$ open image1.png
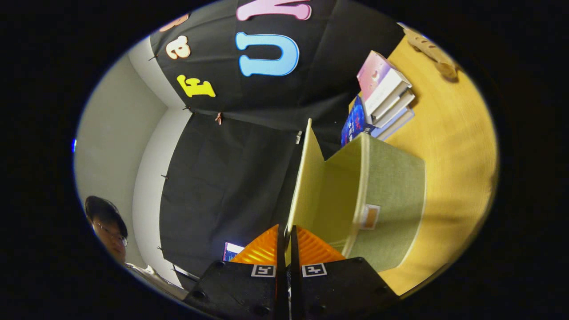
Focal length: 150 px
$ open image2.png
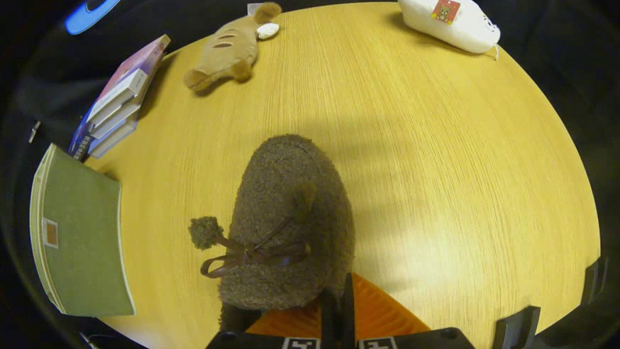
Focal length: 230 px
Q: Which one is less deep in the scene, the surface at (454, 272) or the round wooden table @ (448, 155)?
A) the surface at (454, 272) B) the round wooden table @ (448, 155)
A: A
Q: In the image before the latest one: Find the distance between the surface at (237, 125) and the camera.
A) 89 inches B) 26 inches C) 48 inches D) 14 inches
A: C
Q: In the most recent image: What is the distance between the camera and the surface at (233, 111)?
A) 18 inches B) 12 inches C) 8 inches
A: B
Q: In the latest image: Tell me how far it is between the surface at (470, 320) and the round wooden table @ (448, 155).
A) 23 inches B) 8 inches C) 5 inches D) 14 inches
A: B
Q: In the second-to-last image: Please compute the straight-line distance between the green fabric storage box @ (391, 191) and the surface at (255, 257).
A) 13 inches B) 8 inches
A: B
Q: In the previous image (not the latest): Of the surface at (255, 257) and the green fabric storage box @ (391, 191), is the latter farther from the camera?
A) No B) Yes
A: B
